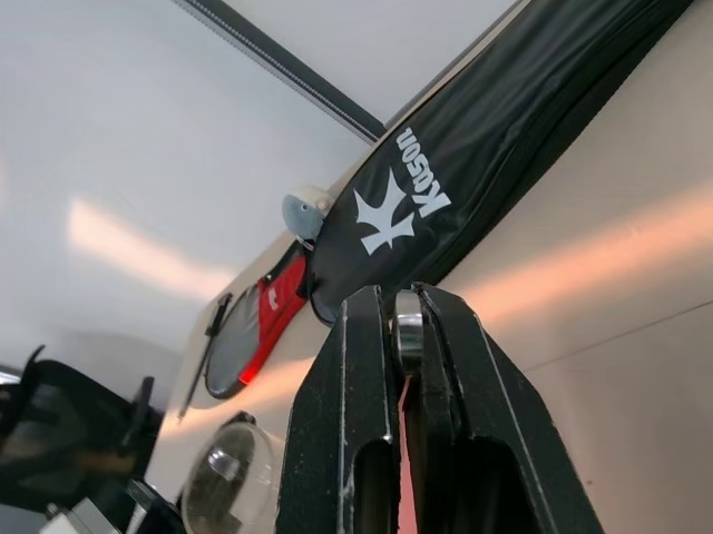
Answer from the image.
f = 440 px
the black cover located at 489,168 depth estimate: 32.3 cm
point 359,227 depth estimate: 46.6 cm
extra depth of point 574,129 over the shiny spoon handle located at 409,335: 24.1 cm
depth of point 494,276: 31.9 cm
point 579,348 range from camera: 24.5 cm
